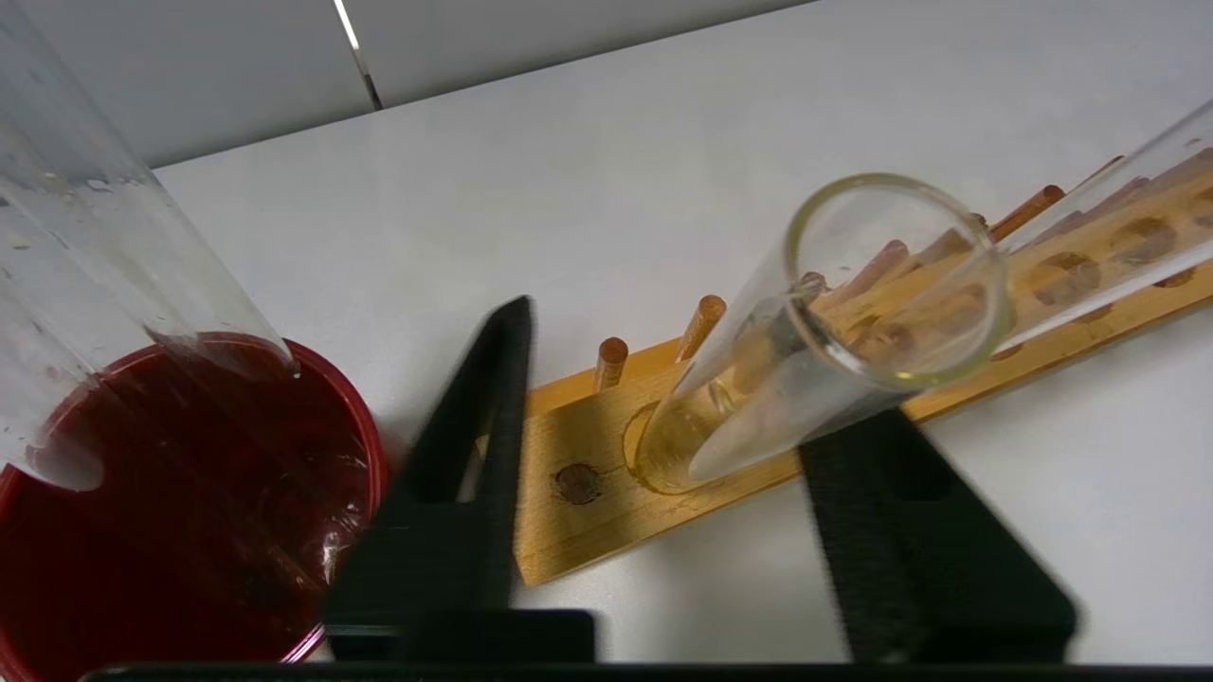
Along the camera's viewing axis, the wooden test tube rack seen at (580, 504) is 13.5 cm out.
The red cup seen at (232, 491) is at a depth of 17.6 cm.
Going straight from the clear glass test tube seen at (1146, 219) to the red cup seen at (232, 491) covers 27.3 cm.
